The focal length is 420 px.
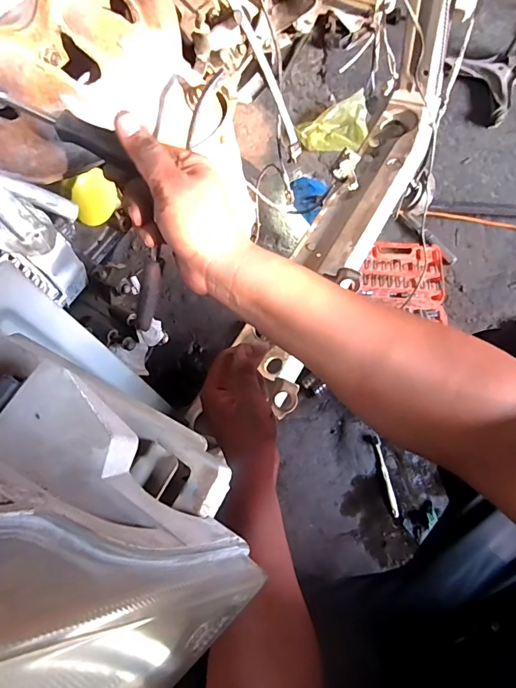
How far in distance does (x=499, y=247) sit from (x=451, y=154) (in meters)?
0.379

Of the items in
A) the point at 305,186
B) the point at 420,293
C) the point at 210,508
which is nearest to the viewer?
the point at 210,508

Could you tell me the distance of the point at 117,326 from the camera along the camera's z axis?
0.504 metres

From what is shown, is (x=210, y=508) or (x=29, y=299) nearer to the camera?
(x=210, y=508)

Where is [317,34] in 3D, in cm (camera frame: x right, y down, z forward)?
(23.1, -120.4, 161.4)

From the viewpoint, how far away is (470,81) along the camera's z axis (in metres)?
1.463

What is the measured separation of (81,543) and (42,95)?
1.263 ft

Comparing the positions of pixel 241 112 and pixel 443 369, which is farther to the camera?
pixel 241 112

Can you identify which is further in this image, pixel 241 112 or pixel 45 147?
pixel 241 112

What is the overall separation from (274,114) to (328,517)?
1.365 m

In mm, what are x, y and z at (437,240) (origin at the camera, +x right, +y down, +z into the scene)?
(524, -302, 1212)

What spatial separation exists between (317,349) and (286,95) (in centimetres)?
149.6

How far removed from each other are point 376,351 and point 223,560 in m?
0.198

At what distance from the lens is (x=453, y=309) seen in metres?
1.149

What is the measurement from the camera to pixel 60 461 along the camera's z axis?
0.534ft

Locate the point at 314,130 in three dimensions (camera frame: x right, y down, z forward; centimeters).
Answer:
(19.1, -72.9, 141.7)

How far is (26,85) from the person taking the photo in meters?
0.354

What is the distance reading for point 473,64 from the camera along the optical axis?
1464mm

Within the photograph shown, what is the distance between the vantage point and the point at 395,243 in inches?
47.69

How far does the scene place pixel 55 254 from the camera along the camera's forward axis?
1.070 feet

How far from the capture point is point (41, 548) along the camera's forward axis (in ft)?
0.396

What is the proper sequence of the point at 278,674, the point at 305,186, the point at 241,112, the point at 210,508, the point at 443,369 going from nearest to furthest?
the point at 210,508
the point at 443,369
the point at 278,674
the point at 305,186
the point at 241,112

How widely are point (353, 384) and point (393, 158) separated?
0.523m
